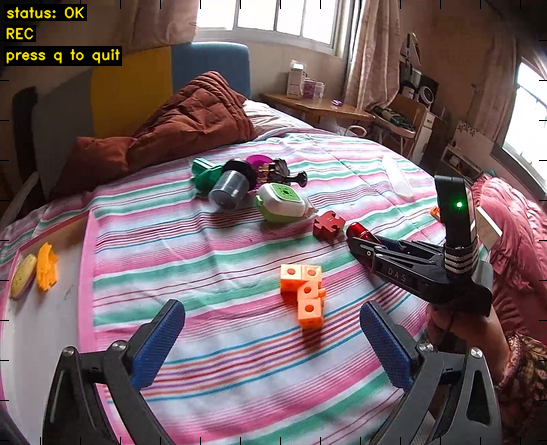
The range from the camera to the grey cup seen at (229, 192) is 0.257 m.
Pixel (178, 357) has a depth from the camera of 0.141 m.
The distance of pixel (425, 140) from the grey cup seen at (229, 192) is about 2.362 m.
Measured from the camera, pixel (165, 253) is 0.218 m away.
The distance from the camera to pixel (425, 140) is 1.589 m.
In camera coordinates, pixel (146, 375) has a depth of 0.060 m.
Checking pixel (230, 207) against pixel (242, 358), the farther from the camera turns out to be pixel (230, 207).
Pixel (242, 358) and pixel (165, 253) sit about 0.144 m from each other.
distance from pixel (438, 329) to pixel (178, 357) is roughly 0.244 m
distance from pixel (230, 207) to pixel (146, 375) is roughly 0.237 m
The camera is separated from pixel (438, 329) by 0.146 m.
